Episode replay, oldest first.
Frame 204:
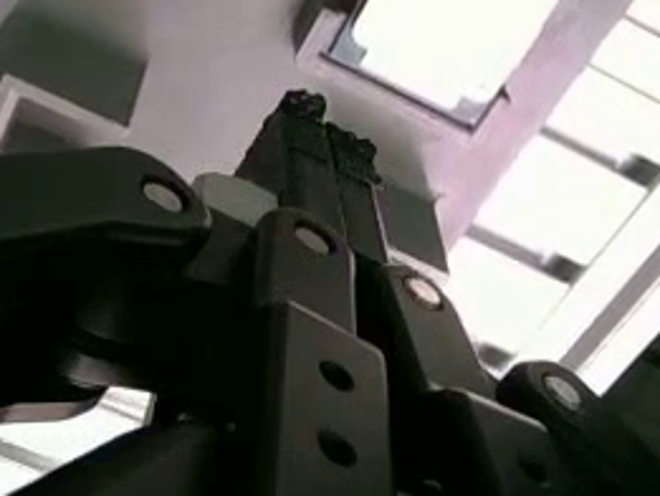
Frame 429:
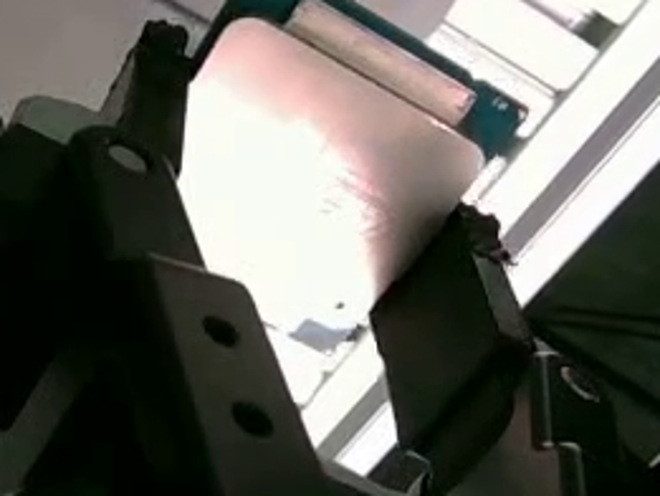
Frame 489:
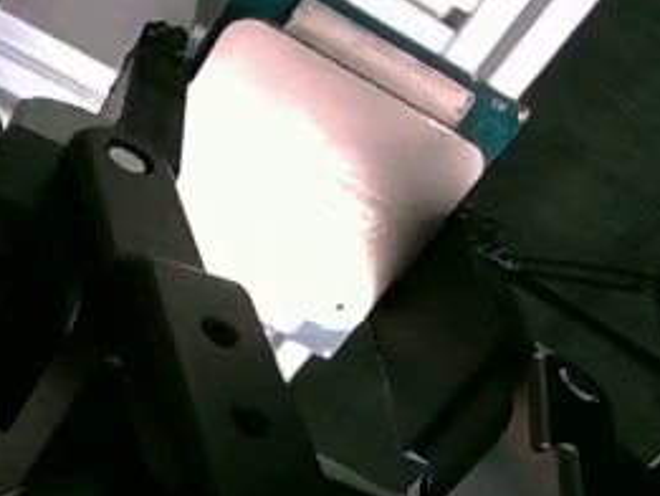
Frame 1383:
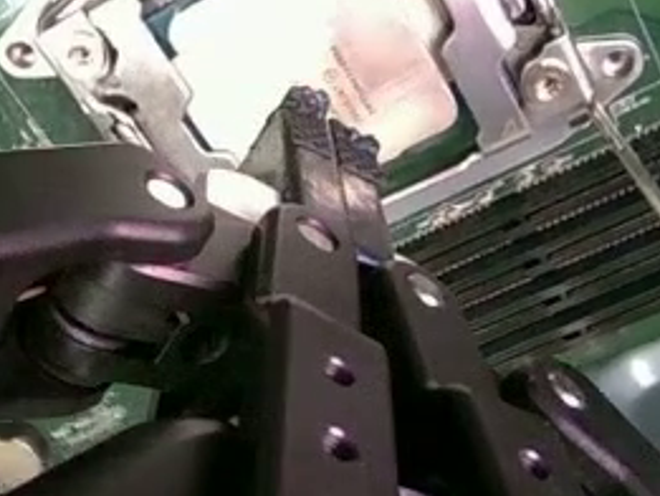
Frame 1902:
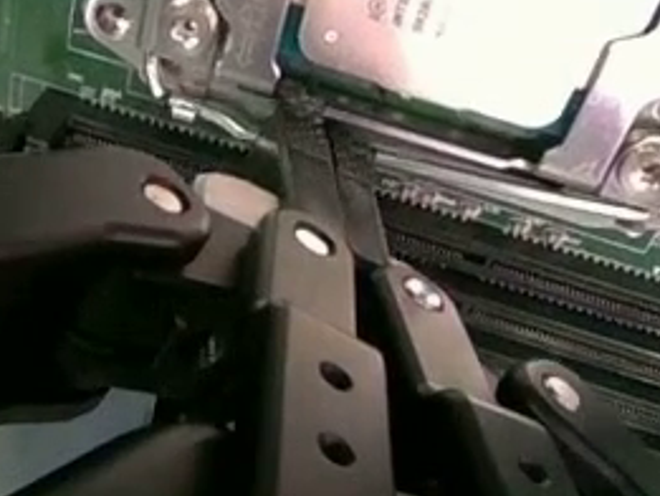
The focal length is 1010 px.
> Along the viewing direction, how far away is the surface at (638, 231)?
roughly 15.6 centimetres
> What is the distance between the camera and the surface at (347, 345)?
roughly 9.8 centimetres
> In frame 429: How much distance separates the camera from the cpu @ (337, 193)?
roughly 14.4 centimetres
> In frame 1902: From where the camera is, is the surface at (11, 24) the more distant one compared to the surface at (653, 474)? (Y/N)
Y
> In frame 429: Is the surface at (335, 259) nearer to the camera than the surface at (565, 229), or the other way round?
the surface at (335, 259)
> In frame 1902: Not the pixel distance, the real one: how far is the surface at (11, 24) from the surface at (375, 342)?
roughly 8.1 centimetres
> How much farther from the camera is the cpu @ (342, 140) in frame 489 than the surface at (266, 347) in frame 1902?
4.8 centimetres
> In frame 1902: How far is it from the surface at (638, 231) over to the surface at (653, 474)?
roughly 5.2 centimetres
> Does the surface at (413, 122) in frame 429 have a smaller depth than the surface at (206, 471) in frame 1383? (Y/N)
N
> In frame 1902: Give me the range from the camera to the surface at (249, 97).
roughly 15.1 centimetres
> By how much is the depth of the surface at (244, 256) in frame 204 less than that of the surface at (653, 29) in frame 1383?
6.5 centimetres
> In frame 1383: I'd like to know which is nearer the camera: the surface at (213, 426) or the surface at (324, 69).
the surface at (213, 426)
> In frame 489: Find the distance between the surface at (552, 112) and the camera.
roughly 132.8 centimetres
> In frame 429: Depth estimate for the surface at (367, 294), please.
roughly 15.4 centimetres
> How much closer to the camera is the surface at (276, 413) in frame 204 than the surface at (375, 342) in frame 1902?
3.4 centimetres
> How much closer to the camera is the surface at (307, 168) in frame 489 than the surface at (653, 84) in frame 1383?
4.8 centimetres
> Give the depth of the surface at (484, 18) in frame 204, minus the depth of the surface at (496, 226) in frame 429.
10.7 centimetres
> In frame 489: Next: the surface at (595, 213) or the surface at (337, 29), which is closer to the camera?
the surface at (337, 29)
